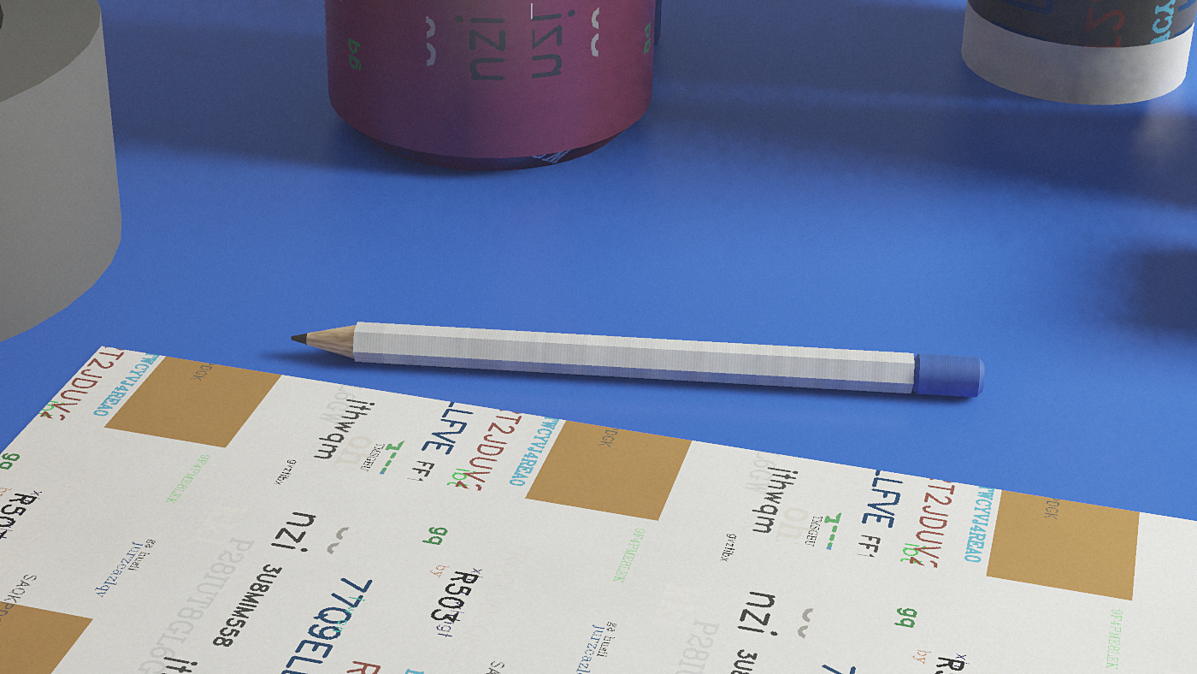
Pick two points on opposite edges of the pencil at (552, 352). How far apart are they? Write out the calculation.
Actual size ~ 13.1 cm
Endpoints: (291, 338), (983, 377)
Size in pixels = sqrt((983 - 291)**2 + (377 - 338)**2) = 693 px
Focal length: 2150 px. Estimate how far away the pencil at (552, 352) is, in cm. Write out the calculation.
Distance = focal length * actual size / size in pixels = 2150 * 13.1 / 693 = 40.6 cm
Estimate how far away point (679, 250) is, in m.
0.45
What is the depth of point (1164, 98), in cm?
52.9
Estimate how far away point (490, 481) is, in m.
0.38
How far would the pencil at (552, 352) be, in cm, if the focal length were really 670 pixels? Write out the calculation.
Distance = focal length * actual size / size in pixels = 670 * 13.1 / 693 = 12.7 cm
